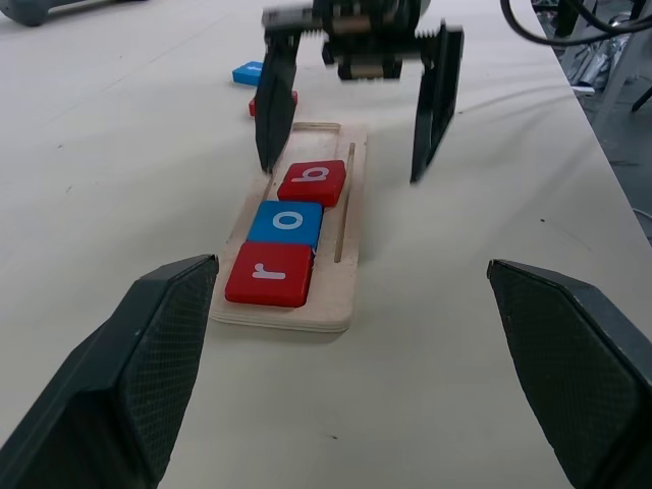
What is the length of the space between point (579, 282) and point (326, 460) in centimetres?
8.6

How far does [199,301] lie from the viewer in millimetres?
88

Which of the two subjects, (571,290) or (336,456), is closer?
(571,290)

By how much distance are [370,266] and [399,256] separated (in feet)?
0.051

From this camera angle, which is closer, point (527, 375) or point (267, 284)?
point (527, 375)

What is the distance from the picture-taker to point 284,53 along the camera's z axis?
22.0cm

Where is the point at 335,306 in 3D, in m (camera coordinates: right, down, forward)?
(0.004, 0.024, 0.165)

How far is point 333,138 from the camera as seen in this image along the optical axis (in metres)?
0.283

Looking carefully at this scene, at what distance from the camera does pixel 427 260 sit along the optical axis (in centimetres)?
18.7

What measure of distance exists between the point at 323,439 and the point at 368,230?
0.108 m

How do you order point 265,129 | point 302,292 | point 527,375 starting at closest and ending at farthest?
point 527,375 → point 302,292 → point 265,129

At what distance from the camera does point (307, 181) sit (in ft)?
0.718

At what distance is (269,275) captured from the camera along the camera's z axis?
0.562ft

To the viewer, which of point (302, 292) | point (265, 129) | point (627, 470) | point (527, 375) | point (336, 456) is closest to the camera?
point (627, 470)

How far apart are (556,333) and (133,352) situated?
73 millimetres

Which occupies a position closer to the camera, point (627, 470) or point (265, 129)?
point (627, 470)

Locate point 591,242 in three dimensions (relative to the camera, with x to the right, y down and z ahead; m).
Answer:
(0.134, -0.002, 0.199)

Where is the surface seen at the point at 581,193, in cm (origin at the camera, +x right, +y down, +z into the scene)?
(15.0, -3.2, 23.3)

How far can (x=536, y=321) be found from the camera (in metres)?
0.080

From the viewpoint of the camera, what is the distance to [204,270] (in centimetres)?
9.2

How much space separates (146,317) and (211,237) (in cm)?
14.0

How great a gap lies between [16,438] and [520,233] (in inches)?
8.17

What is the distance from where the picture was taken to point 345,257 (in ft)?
0.615
